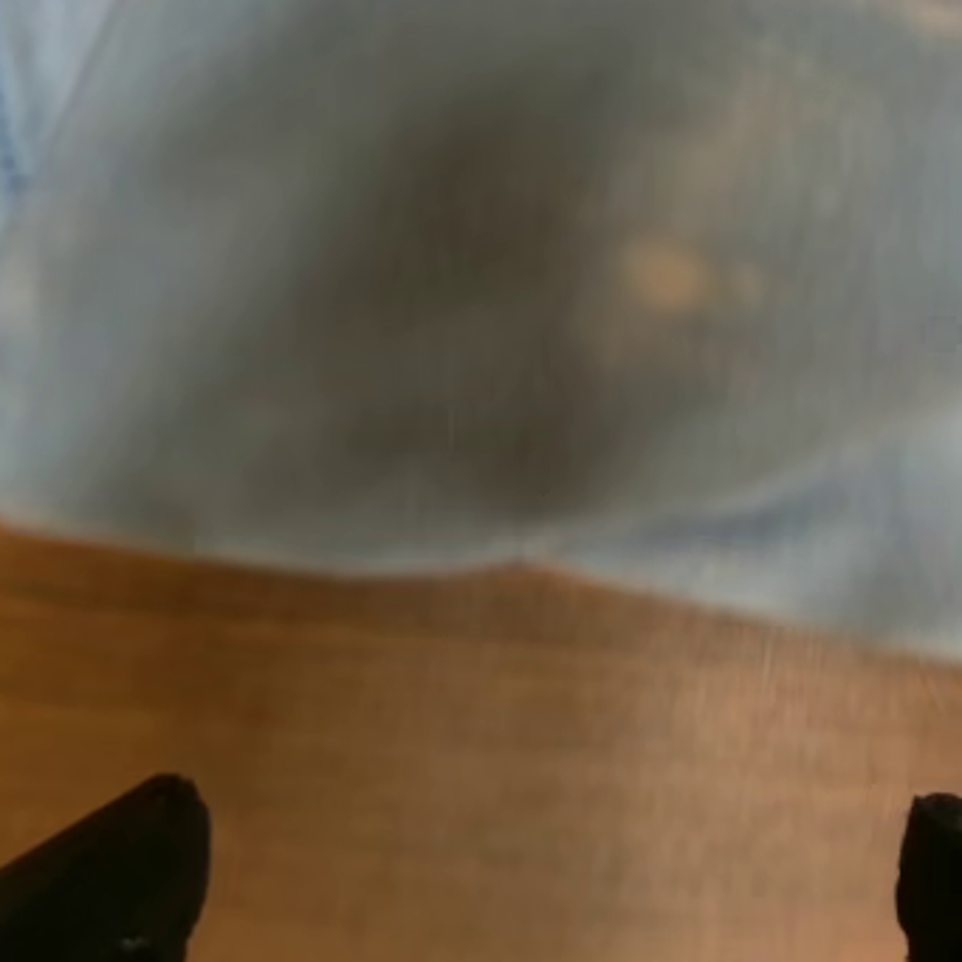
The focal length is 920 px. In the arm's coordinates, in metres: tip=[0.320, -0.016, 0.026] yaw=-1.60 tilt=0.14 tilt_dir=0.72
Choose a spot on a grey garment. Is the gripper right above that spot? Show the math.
Grey garment: at (884, 317)
Where the gripper would land: (577, 661)
Error right in the picture ~ 0.036 m
Error up in the picture ~ 0.048 m
Picture right, in the arm's axes = (cos(yaw), sin(yaw)) = (cos(-1.60), sin(-1.60)) = (-0.029, -1.000)
Picture up, in the arm's axes = (-sin(yaw), cos(yaw)) = (1.000, -0.029)
Move = error right * picture right + error up * picture up = 0.036 * (-0.029, -1.000) + 0.048 * (1.000, -0.029) = (0.047, -0.037) m
Target = tip + move = (0.320, -0.016) + (0.047, -0.037) = (0.367, -0.053) m
Length of the move = sqrt(0.047**2 + (-0.037)**2) = 0.060 m
Lined up (within 0.02 m)? 0.060 >= 0.02, so no
